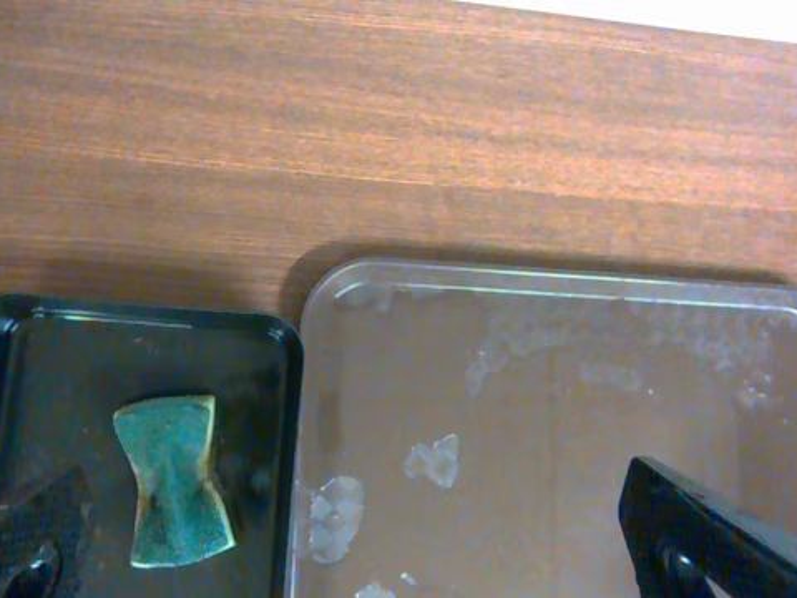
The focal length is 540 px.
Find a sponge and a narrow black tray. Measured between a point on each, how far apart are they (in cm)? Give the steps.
Sponge: pixel (165, 426), depth ~ 30.6 cm
Narrow black tray: pixel (62, 357), depth ~ 33.0 cm
Difference across the image ~ 8.1 cm
Depth difference = 33.0 - 30.6 = 2.4 cm
Straight-line distance = sqrt(difference across the image**2 + depth difference**2) = sqrt(8.1**2 + 2.4**2) = 8.4 cm
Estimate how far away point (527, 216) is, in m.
0.392
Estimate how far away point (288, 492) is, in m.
0.330
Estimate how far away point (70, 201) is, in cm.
34.8
